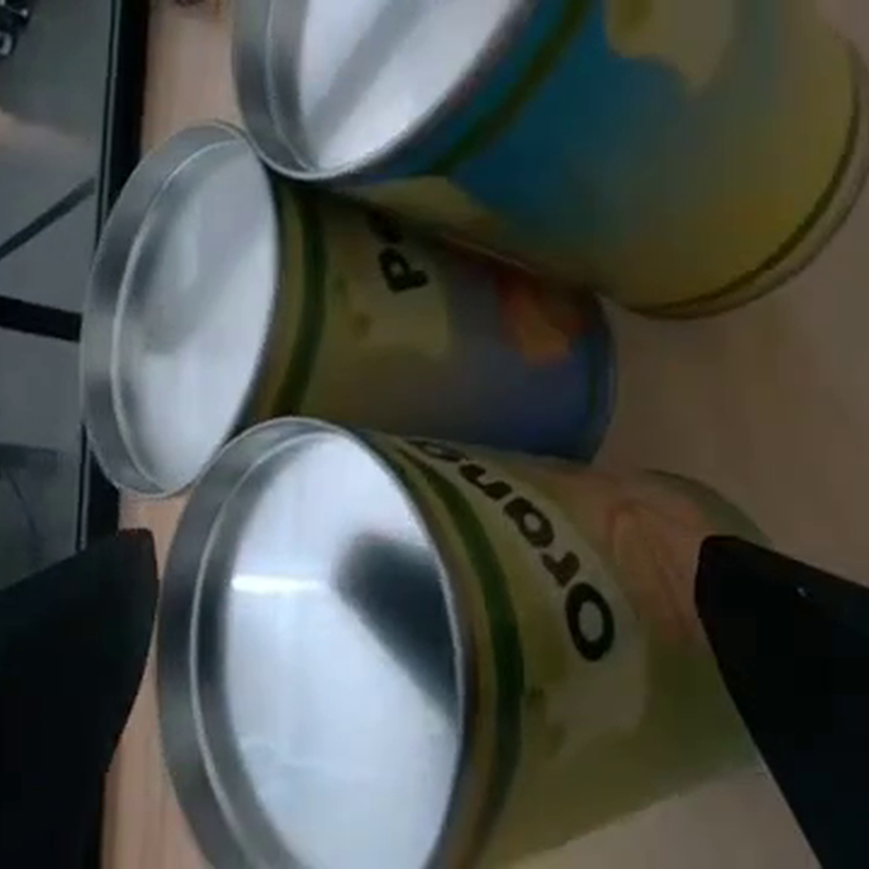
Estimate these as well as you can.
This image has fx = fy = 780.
Input: How far in the gripper's pointing direction does the can near (623, 136) lie beyond the fingertips? [mm] Roughly is fine. Just the number.
Output: 24
Input: Before grasping the can near (623, 136), should you move the gripper right?
Output: yes
Input: Going by the picture from the wrist, should the gripper shift up or shift down to point at the can near (623, 136)?
Output: up
